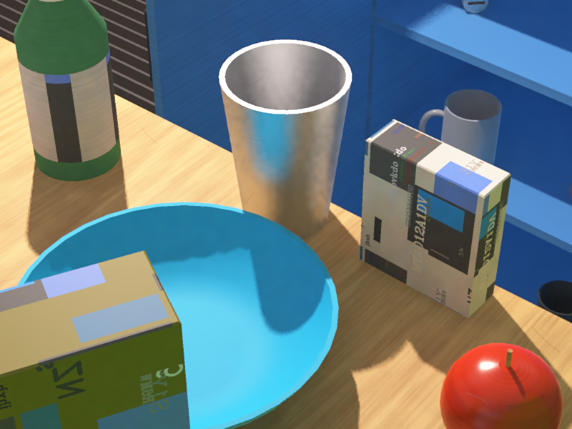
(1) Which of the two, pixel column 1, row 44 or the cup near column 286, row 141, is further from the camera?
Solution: Pixel column 1, row 44
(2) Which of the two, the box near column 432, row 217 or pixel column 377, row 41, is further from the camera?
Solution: Pixel column 377, row 41
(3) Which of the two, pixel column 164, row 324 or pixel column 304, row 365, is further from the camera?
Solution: Pixel column 304, row 365
